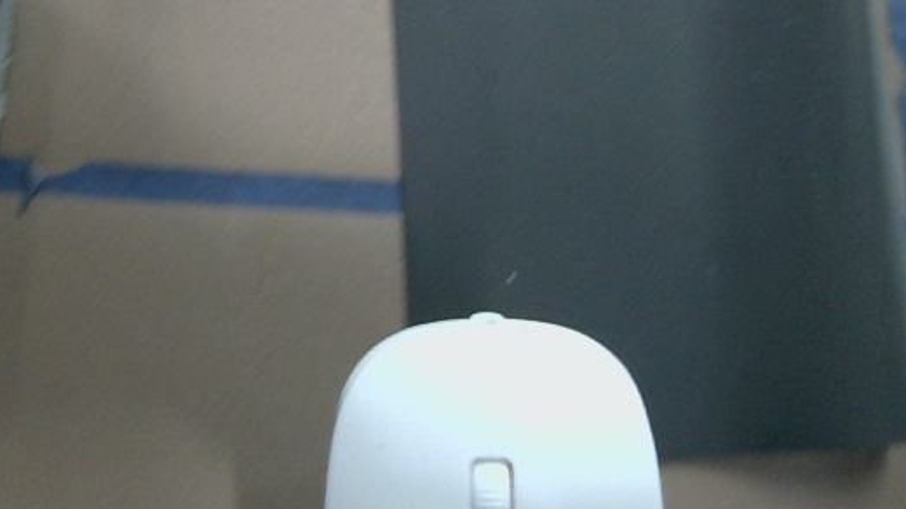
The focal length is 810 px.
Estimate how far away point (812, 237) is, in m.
0.24
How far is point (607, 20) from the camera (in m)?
0.25
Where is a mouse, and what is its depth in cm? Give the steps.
Pixel: (483, 450)
Endpoints: (331, 442), (654, 442)
Apparent span = 654 − 331 = 323 px
Physical span ≈ 5.5 cm
Distance from the camera = focal length × physical span ÷ apparent span = 810 × 5.5 ÷ 323 = 13.8 cm
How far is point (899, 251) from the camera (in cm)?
23.6
